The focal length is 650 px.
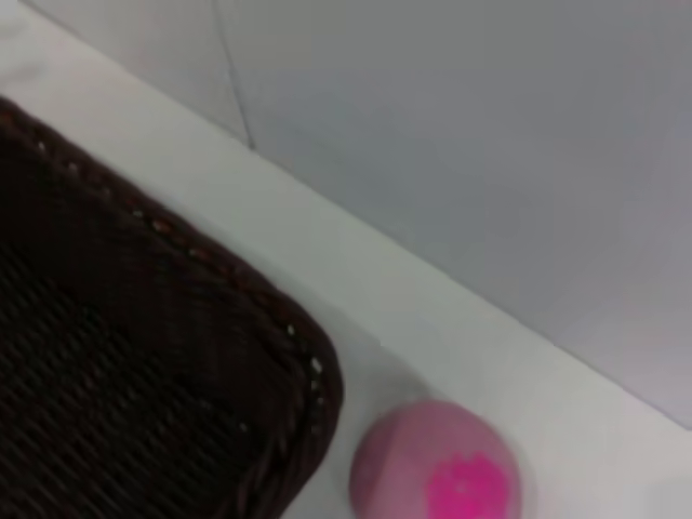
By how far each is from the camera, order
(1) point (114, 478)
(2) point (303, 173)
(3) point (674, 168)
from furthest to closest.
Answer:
(2) point (303, 173)
(1) point (114, 478)
(3) point (674, 168)

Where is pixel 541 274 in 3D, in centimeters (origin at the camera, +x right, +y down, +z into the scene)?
(8.5, 0.6, 29.7)

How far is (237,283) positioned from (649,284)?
0.521 ft

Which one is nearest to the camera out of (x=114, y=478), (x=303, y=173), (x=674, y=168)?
(x=674, y=168)

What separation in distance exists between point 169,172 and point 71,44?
141 mm

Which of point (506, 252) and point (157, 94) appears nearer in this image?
point (506, 252)

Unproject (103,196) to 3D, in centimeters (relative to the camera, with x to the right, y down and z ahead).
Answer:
(-10.4, -2.7, 27.4)

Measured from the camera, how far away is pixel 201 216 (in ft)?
1.253

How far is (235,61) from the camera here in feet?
1.120

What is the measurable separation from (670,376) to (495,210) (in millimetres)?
106

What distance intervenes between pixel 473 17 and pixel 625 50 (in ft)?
0.166

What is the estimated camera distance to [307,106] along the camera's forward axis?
0.326 metres

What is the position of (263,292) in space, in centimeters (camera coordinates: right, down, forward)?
(-3.5, 1.2, 25.2)

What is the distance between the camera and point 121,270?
1.000 ft

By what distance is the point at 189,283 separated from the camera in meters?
0.271

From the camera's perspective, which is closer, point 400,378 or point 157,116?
point 400,378

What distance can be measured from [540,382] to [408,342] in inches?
2.67

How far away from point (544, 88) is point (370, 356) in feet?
0.554

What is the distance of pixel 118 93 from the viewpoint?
1.438 ft

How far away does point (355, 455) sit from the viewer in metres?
0.304

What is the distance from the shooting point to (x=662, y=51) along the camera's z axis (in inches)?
7.03

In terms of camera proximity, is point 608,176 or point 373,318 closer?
point 608,176

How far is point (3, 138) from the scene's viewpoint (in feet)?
0.943
